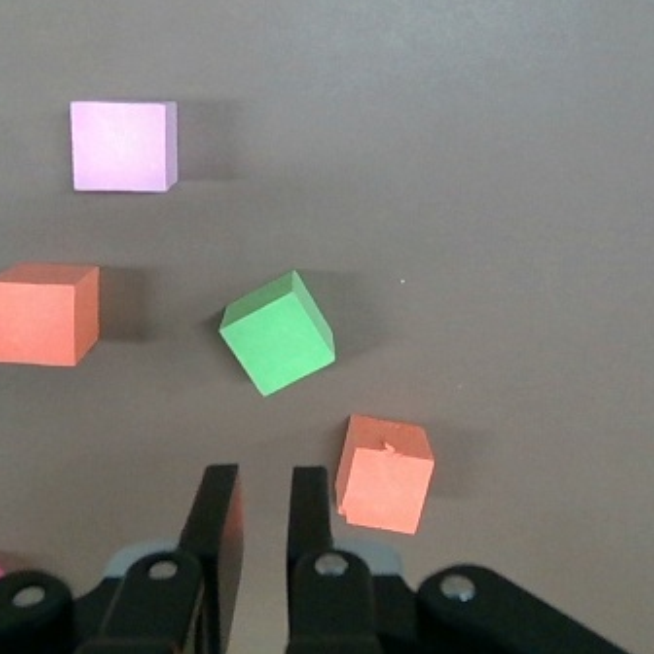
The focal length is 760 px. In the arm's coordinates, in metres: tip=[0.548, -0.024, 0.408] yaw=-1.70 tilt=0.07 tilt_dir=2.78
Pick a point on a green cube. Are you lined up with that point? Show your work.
Green cube: pixel (275, 327)
Spot straight below the gripper: (304, 208)
Offset right in the image ≈ -0.020 m
Offset up in the image ≈ -0.075 m
Image right, in the arm's axes = (cos(yaw), sin(yaw)) = (cos(-1.70), sin(-1.70)) = (-0.129, -0.992)
Image up, in the arm's axes = (-sin(yaw), cos(yaw)) = (0.992, -0.129)
Move = offset right × image right + offset up × image up = -0.020 × (-0.129, -0.992) + (-0.075) × (0.992, -0.129) = (-0.072, 0.030) m
Goal = tip + move = (0.548, -0.024) + (-0.072, 0.030) = (0.476, 0.006) m
Distance to move = √((-0.072)² + 0.030²) = 0.078 m
Lined up (within 0.02 m)? 0.078 ≥ 0.02, so no
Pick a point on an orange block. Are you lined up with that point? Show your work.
Orange block: pixel (386, 454)
Spot straight below the gripper: (304, 208)
Offset right in the image ≈ 0.058 m
Offset up in the image ≈ -0.174 m
Image right, in the arm's axes = (cos(yaw), sin(yaw)) = (cos(-1.70), sin(-1.70)) = (-0.129, -0.992)
Image up, in the arm's axes = (-sin(yaw), cos(yaw)) = (0.992, -0.129)
Move = offset right × image right + offset up × image up = 0.058 × (-0.129, -0.992) + (-0.174) × (0.992, -0.129) = (-0.180, -0.035) m
Goal = tip + move = (0.548, -0.024) + (-0.180, -0.035) = (0.368, -0.059) m
Distance to move = √((-0.180)² + (-0.035)²) = 0.183 m
Lined up (within 0.02 m)? 0.183 ≥ 0.02, so no
